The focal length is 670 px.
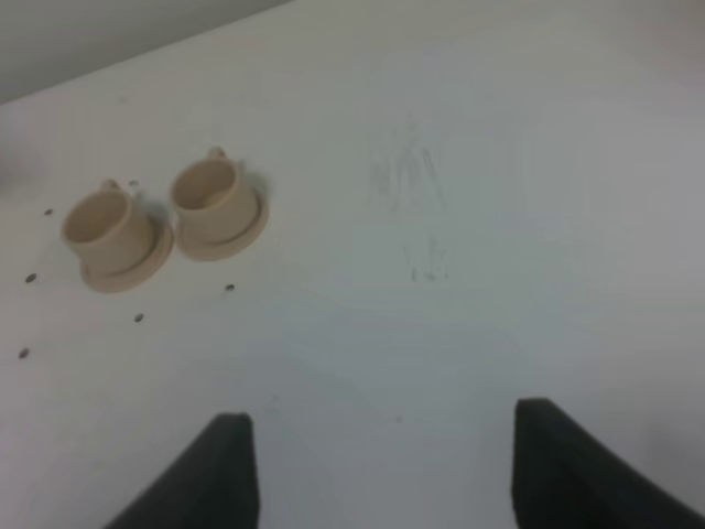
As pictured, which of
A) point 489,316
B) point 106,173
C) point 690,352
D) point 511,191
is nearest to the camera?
point 690,352

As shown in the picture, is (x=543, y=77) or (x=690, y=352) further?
(x=543, y=77)

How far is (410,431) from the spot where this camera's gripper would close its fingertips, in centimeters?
31.1

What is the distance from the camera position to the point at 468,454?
0.403m

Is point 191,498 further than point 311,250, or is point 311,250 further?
point 311,250

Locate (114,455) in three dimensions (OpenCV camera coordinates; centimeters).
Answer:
(-16.3, 12.8, 45.7)

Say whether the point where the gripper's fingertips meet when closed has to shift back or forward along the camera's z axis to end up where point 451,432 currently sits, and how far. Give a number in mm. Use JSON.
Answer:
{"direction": "forward", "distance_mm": 294}

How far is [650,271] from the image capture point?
453 millimetres

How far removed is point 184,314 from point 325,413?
15.0 cm

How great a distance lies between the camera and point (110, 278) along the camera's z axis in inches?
21.67

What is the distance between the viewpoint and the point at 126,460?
45.4 centimetres

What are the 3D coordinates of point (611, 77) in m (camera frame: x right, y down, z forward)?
(0.221, -0.162, 0.584)

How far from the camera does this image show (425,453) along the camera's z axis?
16.12 inches

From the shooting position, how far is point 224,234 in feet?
1.770

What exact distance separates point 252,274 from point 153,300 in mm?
82

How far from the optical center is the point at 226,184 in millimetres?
549

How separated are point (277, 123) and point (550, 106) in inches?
9.86

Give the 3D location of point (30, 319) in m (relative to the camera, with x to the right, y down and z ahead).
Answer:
(-0.264, 0.044, 0.552)

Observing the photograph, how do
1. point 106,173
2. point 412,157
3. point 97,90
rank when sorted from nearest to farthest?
point 412,157
point 106,173
point 97,90

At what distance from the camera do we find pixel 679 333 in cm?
42.0

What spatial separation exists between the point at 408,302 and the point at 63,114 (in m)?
0.477

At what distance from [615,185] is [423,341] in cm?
19.2

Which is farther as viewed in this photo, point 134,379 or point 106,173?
point 106,173

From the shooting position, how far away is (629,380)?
1.338ft

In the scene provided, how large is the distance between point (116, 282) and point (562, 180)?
365 mm

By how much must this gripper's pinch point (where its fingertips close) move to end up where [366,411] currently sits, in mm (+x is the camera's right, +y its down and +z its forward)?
(5, 65, 316)

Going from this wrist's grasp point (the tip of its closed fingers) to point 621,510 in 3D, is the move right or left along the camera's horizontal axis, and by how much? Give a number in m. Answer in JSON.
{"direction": "right", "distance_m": 0.029}
